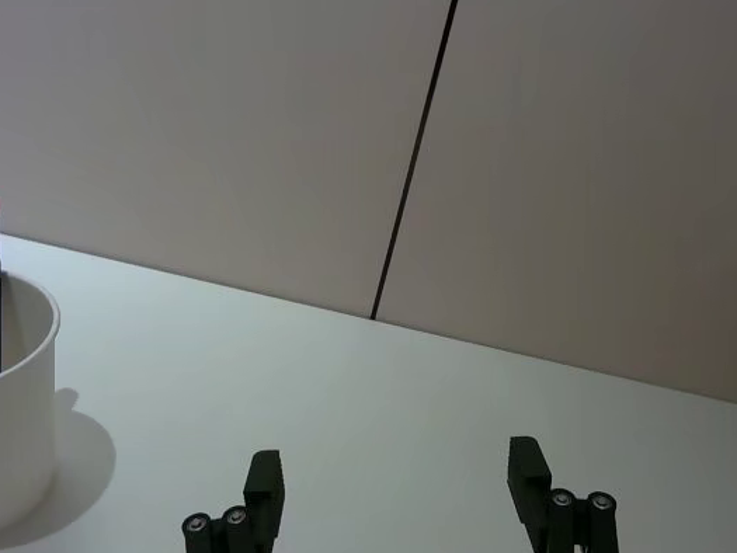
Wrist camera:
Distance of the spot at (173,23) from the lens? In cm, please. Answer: That's 36.5 cm.
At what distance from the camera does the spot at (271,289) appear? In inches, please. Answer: I'd estimate 18.2 in.
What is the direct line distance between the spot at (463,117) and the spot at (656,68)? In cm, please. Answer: It's about 11.8 cm.
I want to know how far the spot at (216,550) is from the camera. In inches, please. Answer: Around 5.5 in.
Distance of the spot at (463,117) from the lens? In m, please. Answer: The spot at (463,117) sits about 0.368 m away.
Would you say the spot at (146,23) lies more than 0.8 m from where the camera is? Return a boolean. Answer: false
